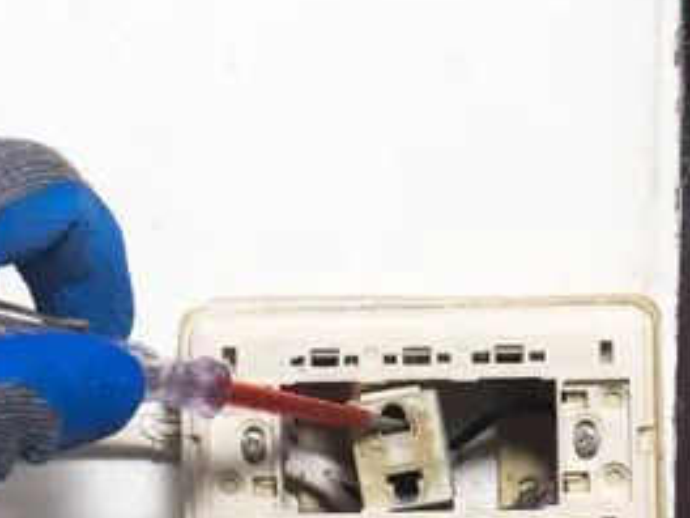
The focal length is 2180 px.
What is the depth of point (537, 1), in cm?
55.9
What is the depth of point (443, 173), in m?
0.564
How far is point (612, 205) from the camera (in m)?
0.563
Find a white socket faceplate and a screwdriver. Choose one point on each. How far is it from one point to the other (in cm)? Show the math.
White socket faceplate: pixel (432, 354), depth: about 54.7 cm
Screwdriver: pixel (176, 378), depth: about 53.6 cm
Difference in the image plane: about 6.3 cm
Depth difference = 54.7 - 53.6 = 1.1 cm
Distance = sqrt(difference in the image plane^2 + depth difference^2) = sqrt(6.3^2 + 1.1^2) = 6.4 cm
